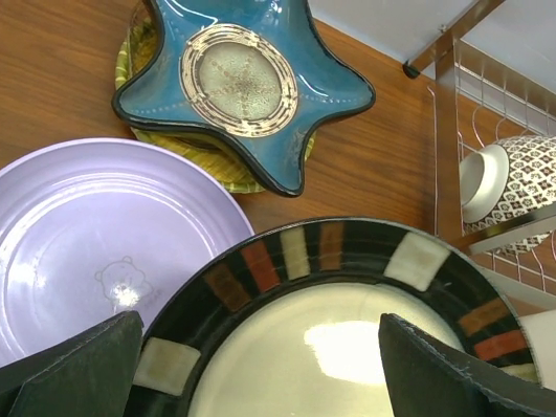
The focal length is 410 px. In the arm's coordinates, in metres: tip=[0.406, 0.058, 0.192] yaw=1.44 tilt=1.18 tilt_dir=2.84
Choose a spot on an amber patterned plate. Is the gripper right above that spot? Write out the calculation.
Amber patterned plate: at (260, 403)
Where the gripper would land: (219, 336)
Error right in the picture ≈ 0.023 m
Error up in the picture ≈ -0.031 m
Picture right, in the arm's axes = (cos(yaw), sin(yaw)) = (cos(1.44), sin(1.44)) = (0.130, 0.991)
Picture up, in the arm's axes = (-sin(yaw), cos(yaw)) = (-0.991, 0.130)
Move = error right · picture right + error up · picture up = 0.023 · (0.130, 0.991) + (-0.031) · (-0.991, 0.130) = (0.034, 0.019) m
Goal = tip + move = (0.406, 0.058) + (0.034, 0.019) = (0.440, 0.077) m
Distance to move = √(0.034² + 0.019²) = 0.039 m
Lined up (within 0.02 m)? 0.039 ≥ 0.02, so no
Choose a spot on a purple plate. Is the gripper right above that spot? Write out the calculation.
Purple plate: at (92, 227)
Where the gripper would land: (219, 336)
Error right in the picture ≈ -0.066 m
Error up in the picture ≈ 0.079 m
Picture right, in the arm's axes = (cos(yaw), sin(yaw)) = (cos(1.44), sin(1.44)) = (0.130, 0.991)
Picture up, in the arm's axes = (-sin(yaw), cos(yaw)) = (-0.991, 0.130)
Move = error right · picture right + error up · picture up = -0.066 · (0.130, 0.991) + 0.079 · (-0.991, 0.130) = (-0.087, -0.055) m
Goal = tip + move = (0.406, 0.058) + (-0.087, -0.055) = (0.319, 0.003) m
Distance to move = √((-0.087)² + (-0.055)²) = 0.103 m
Lined up (within 0.02 m)? 0.103 ≥ 0.02, so no
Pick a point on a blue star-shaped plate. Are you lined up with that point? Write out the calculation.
Blue star-shaped plate: at (244, 73)
Where the gripper would land: (219, 336)
Error right in the picture ≈ 0.032 m
Error up in the picture ≈ 0.229 m
Picture right, in the arm's axes = (cos(yaw), sin(yaw)) = (cos(1.44), sin(1.44)) = (0.130, 0.991)
Picture up, in the arm's axes = (-sin(yaw), cos(yaw)) = (-0.991, 0.130)
Move = error right · picture right + error up · picture up = 0.032 · (0.130, 0.991) + 0.229 · (-0.991, 0.130) = (-0.223, 0.061) m
Goal = tip + move = (0.406, 0.058) + (-0.223, 0.061) = (0.183, 0.119) m
Distance to move = √((-0.223)² + 0.061²) = 0.231 m
Lined up (within 0.02 m)? 0.231 ≥ 0.02, so no
